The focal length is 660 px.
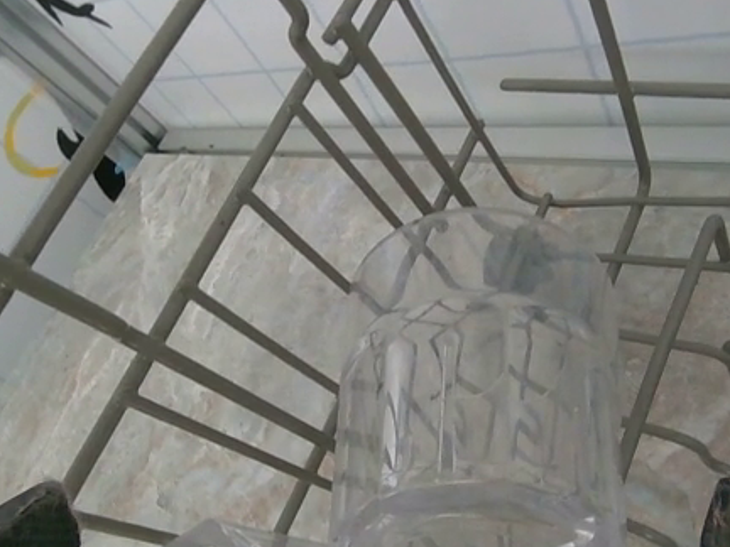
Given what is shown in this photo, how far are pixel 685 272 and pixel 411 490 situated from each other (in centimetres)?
17.0

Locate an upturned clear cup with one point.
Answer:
(487,429)

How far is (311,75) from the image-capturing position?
190mm

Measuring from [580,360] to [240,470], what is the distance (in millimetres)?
233

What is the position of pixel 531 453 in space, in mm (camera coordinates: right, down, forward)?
(34, 37, 136)

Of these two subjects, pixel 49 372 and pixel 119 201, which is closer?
pixel 49 372

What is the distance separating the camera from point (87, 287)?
1.643 ft

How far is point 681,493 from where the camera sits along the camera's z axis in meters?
0.233

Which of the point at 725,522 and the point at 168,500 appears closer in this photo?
the point at 725,522

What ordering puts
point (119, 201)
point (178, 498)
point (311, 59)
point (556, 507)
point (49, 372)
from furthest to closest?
point (119, 201) → point (49, 372) → point (178, 498) → point (311, 59) → point (556, 507)

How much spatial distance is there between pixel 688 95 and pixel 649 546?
0.627 feet

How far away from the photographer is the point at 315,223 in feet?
1.336

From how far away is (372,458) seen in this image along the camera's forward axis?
0.472 feet

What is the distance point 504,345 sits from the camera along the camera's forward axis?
14.9 centimetres

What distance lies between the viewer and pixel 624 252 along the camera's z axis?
0.954ft

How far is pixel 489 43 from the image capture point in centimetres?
34.4

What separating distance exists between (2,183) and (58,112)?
0.076 meters

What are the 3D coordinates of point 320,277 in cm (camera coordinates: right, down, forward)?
(-2.6, 0.2, 38.1)
